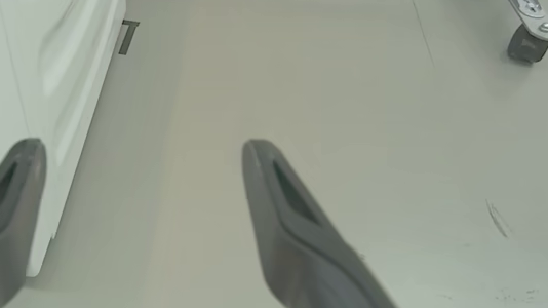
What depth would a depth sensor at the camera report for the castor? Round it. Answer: From where the picture was taken, the castor is about 85 centimetres away.
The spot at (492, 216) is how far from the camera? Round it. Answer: The distance from the camera to the spot at (492, 216) is 68 centimetres.
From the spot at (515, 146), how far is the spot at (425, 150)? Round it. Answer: The straight-line distance between the spot at (515, 146) and the spot at (425, 150) is 12 centimetres.
